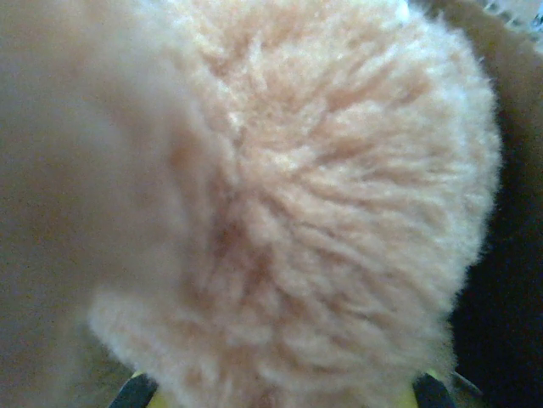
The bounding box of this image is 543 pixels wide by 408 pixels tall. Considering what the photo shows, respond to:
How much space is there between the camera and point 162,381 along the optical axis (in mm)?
61

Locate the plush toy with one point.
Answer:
(322, 195)

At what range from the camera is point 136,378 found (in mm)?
65

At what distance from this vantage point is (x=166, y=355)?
0.063 meters

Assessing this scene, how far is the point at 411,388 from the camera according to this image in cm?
6.0

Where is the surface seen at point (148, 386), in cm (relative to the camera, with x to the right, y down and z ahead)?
(-2.2, 3.3, 6.1)

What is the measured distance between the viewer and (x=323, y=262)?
60 mm

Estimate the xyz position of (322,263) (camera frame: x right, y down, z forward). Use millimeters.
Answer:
(9, 10, 60)

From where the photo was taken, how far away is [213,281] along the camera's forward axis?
0.202 feet

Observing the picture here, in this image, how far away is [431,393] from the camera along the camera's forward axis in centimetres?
6.0

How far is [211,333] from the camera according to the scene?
0.061 metres
